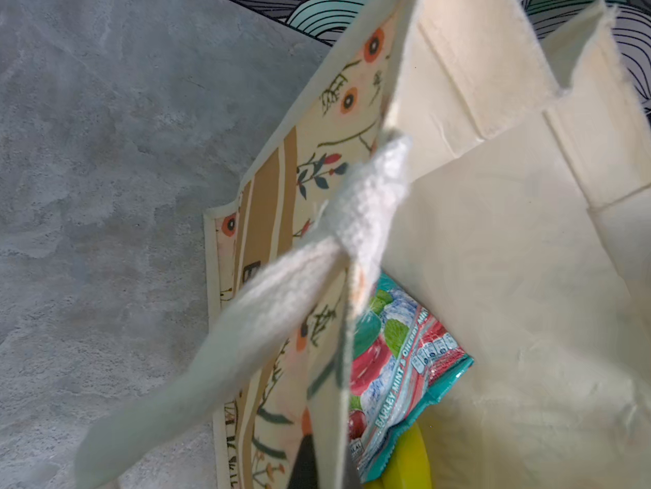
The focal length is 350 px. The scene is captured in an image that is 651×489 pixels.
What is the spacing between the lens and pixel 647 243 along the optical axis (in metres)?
0.18

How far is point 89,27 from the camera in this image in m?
0.36

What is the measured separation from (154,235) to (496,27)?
31.0cm

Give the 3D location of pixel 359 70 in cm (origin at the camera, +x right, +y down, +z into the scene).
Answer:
(1.1, -5.5, 11.9)

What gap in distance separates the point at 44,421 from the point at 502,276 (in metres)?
0.34

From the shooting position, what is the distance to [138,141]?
0.34 m

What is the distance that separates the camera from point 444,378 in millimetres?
270

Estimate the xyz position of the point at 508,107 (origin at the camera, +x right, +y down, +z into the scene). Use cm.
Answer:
(7.1, -5.0, 13.8)

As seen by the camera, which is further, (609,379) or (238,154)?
(238,154)

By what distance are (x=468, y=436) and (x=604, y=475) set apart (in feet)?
0.28

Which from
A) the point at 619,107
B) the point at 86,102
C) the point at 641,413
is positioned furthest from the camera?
the point at 86,102

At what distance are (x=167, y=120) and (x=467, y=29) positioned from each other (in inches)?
13.31

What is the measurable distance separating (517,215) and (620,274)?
5.9cm

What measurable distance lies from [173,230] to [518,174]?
292mm

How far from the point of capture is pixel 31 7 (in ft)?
1.10

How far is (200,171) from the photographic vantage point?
368 mm

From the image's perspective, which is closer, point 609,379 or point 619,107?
point 619,107

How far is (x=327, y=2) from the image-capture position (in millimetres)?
501

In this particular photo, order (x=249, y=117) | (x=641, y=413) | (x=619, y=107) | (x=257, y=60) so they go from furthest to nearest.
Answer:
1. (x=257, y=60)
2. (x=249, y=117)
3. (x=641, y=413)
4. (x=619, y=107)

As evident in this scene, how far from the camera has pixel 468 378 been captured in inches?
11.19

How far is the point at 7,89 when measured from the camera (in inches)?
11.95

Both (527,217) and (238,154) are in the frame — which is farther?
(238,154)

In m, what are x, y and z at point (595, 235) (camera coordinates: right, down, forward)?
(0.145, -0.004, 0.189)
